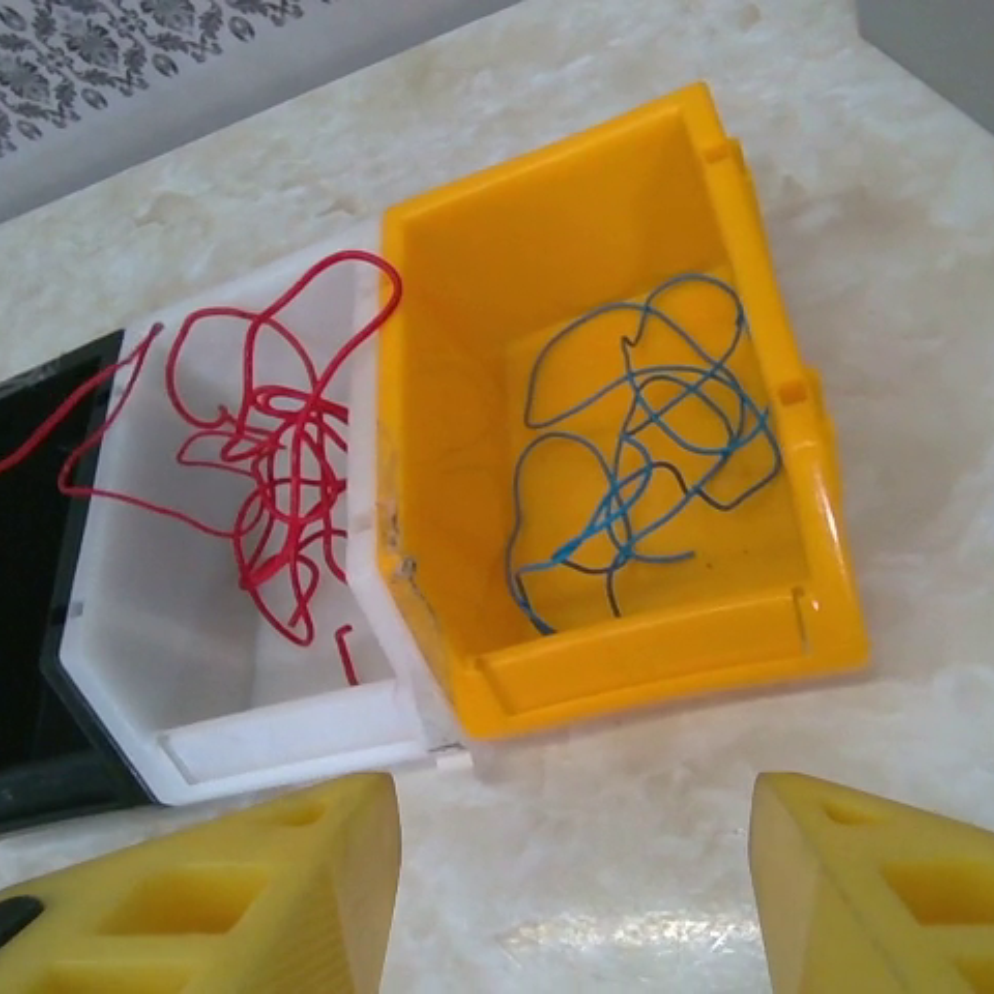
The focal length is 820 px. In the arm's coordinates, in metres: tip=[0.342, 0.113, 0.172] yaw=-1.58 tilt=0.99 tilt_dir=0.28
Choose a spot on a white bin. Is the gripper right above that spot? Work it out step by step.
White bin: at (261, 715)
Spot straight below the gripper: (803, 879)
Gap right in the image ≈ -0.156 m
Gap up in the image ≈ 0.050 m
Image right, in the arm's axes = (cos(yaw), sin(yaw)) = (cos(-1.58), sin(-1.58)) = (-0.009, -1.000)
Image up, in the arm's axes = (-sin(yaw), cos(yaw)) = (1.000, -0.009)
Move = gap right * image right + gap up * image up = -0.156 * (-0.009, -1.000) + 0.050 * (1.000, -0.009) = (0.051, 0.156) m
Target = tip + move = (0.342, 0.113) + (0.051, 0.156) = (0.393, 0.269) m
Distance to move = sqrt(0.051^2 + 0.156^2) = 0.164 m
Lined up (within 0.02 m)? 0.164 >= 0.02, so no
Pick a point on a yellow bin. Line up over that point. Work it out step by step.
Yellow bin: at (632, 632)
Spot straight below the gripper: (803, 879)
Gap right in the image ≈ -0.032 m
Gap up in the image ≈ 0.061 m
Image right, in the arm's axes = (cos(yaw), sin(yaw)) = (cos(-1.58), sin(-1.58)) = (-0.009, -1.000)
Image up, in the arm's axes = (-sin(yaw), cos(yaw)) = (1.000, -0.009)
Move = gap right * image right + gap up * image up = -0.032 * (-0.009, -1.000) + 0.061 * (1.000, -0.009) = (0.061, 0.031) m
Target = tip + move = (0.342, 0.113) + (0.061, 0.031) = (0.403, 0.144) m
Distance to move = sqrt(0.061^2 + 0.031^2) = 0.068 m
Lined up already (within 0.02 m)? 0.068 >= 0.02, so no
